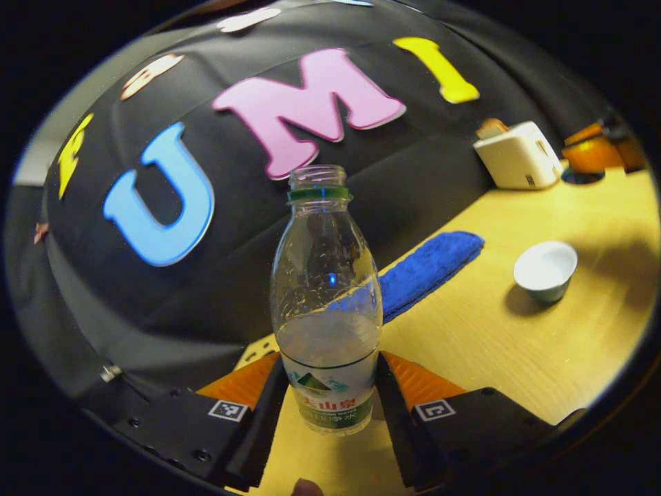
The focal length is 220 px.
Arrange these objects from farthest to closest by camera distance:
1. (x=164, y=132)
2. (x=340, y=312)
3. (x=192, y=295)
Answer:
1. (x=192, y=295)
2. (x=164, y=132)
3. (x=340, y=312)

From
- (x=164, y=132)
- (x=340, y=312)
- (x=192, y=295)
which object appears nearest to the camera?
(x=340, y=312)

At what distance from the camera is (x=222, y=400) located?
0.062 m

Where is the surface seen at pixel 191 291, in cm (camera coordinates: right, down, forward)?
(-36.0, 12.4, 48.6)

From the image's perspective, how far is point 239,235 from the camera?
0.463 m

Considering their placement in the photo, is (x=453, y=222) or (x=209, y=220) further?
(x=453, y=222)

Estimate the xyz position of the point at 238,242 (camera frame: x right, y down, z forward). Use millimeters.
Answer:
(-204, -14, 467)

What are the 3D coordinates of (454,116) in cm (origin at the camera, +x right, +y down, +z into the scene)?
(33.4, -40.7, 43.1)

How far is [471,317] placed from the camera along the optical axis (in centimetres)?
23.7

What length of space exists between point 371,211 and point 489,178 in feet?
1.341

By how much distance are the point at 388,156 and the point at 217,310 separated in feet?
1.978

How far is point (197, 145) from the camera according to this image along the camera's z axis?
37.9cm

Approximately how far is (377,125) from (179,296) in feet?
2.250

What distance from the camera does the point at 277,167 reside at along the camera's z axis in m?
0.418

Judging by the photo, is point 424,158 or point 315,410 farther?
point 424,158

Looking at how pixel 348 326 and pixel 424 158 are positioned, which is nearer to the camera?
pixel 348 326

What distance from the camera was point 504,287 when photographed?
9.27 inches

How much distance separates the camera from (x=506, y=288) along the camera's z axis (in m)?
0.232

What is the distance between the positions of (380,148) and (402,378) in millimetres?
487

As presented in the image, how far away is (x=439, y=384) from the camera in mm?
77

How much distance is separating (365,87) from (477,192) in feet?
1.428

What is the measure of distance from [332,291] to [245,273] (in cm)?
45.4

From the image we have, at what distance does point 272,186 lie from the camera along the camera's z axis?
17.15 inches
